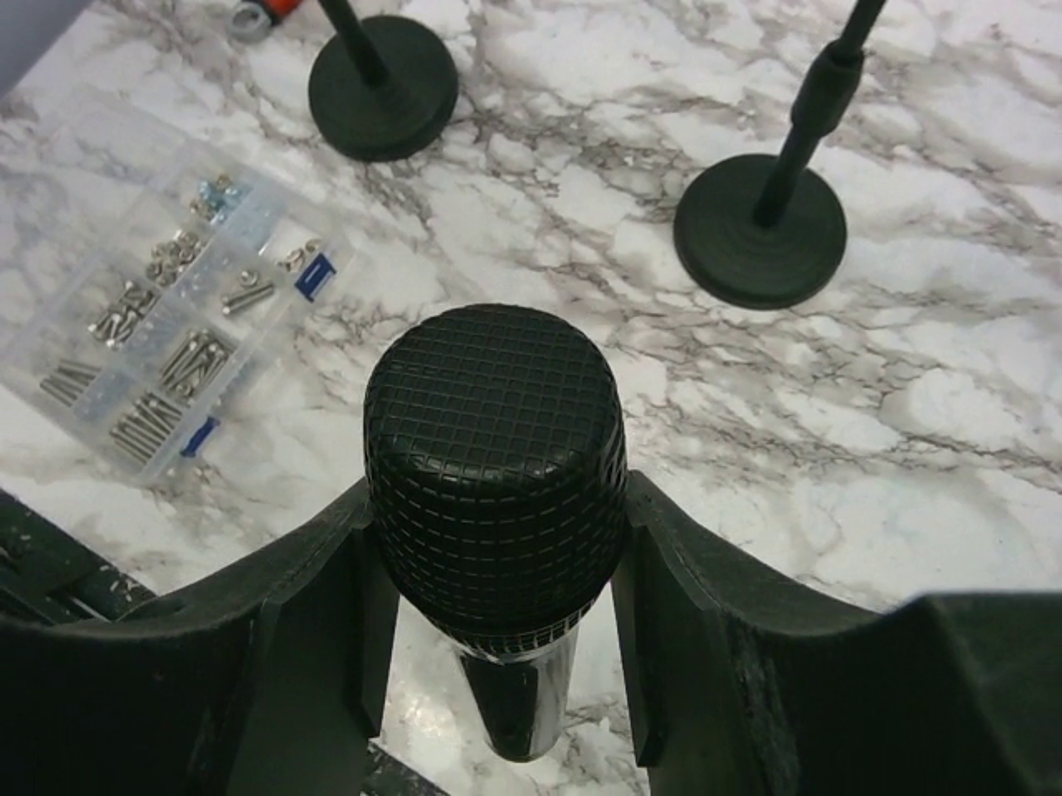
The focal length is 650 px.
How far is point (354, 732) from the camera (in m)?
0.097
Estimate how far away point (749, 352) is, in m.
0.407
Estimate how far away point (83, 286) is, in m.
0.447
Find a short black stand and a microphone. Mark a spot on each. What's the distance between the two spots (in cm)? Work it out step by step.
Short black stand: pixel (385, 75), depth ≈ 45.9 cm
Microphone: pixel (495, 448), depth ≈ 8.7 cm
Offset in the image plane ≈ 25.8 cm
Depth offset = 45.9 − 8.7 = 37.2 cm
Distance = √(offset in the image plane² + depth offset²) = √(25.8² + 37.2²) = 45.3 cm
